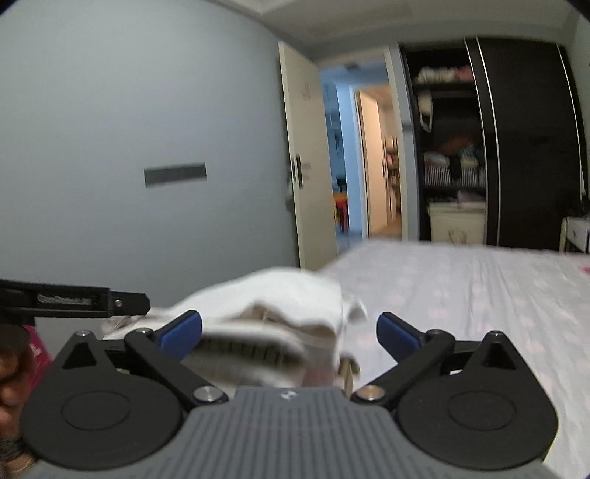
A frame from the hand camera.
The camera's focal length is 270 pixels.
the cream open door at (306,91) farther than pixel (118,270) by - 1.04 metres
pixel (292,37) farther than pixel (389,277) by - 0.96 metres
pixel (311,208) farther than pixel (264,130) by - 0.43 metres
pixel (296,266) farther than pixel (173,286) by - 0.93 metres
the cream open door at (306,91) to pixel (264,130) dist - 0.67 metres
